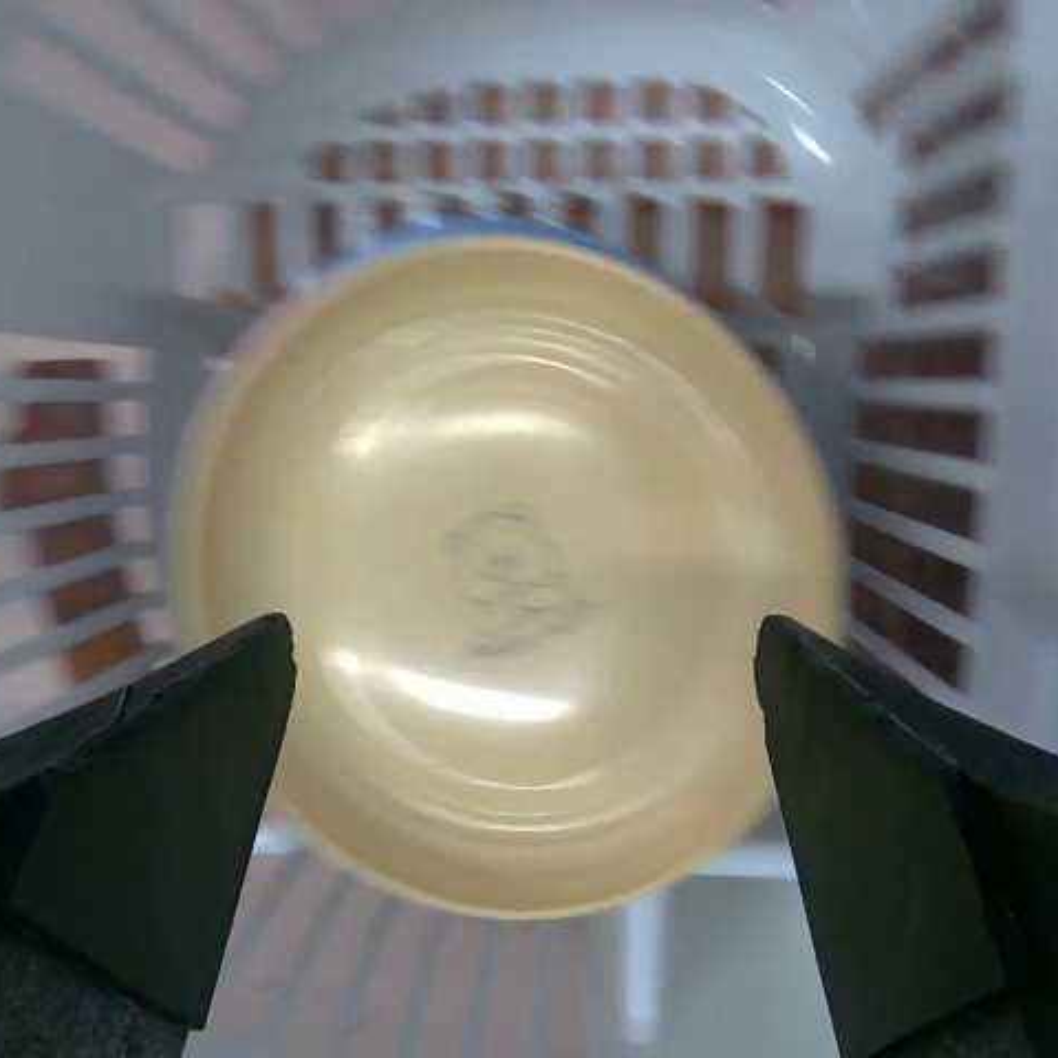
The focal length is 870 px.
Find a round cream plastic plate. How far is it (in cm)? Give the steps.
Location: (525, 501)
Endpoints: (350, 276), (681, 874)
Apparent span = √((681 − 350)² + (874 − 276)²) = 683 px
True span ≈ 20.6 cm
Distance from the camera = focal length × true span ÷ apparent span = 870 × 20.6 ÷ 683 = 26.2 cm
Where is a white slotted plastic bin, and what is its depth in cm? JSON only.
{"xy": [84, 186], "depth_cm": 28.6}
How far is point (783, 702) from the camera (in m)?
0.130
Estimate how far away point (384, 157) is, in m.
0.353
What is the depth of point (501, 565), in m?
0.290
